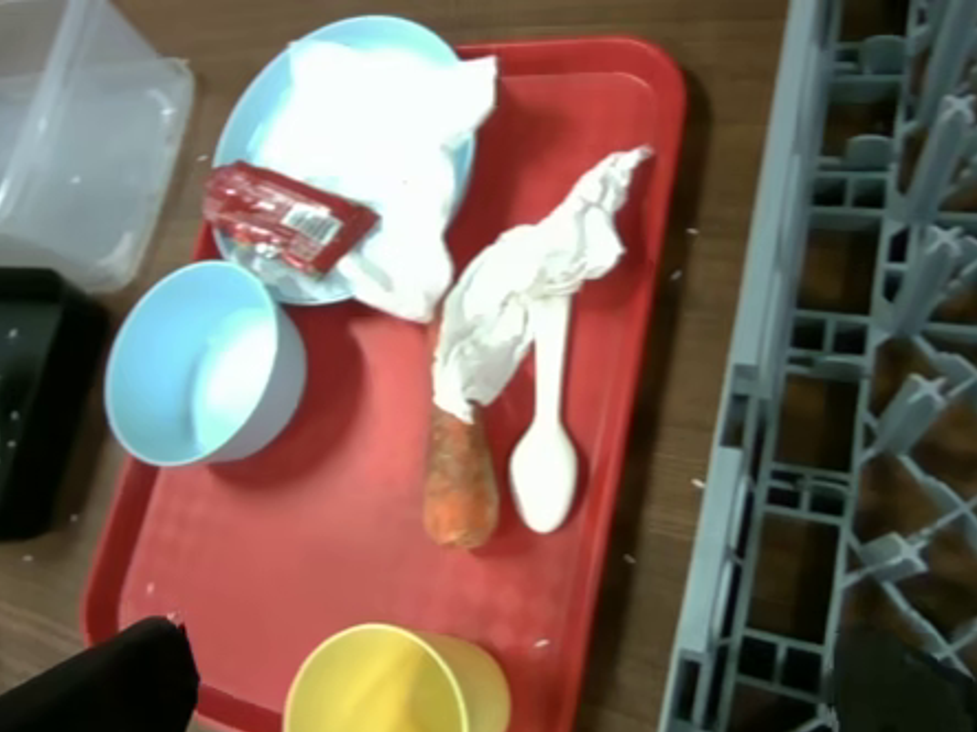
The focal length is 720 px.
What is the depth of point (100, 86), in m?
0.453
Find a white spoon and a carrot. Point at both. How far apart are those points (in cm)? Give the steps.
White spoon: pixel (542, 460), depth ≈ 34.9 cm
Carrot: pixel (458, 495), depth ≈ 33.0 cm
Offset in the image plane ≈ 4.2 cm
Depth offset = 34.9 - 33.0 = 1.9 cm
Distance = √(offset in the image plane² + depth offset²) = √(4.2² + 1.9²) = 4.6 cm
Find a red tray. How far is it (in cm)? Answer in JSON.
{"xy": [267, 546], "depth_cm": 39.9}
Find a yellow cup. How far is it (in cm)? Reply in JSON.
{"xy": [399, 693], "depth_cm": 31.2}
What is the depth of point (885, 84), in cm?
33.5
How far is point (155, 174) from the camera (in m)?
0.507
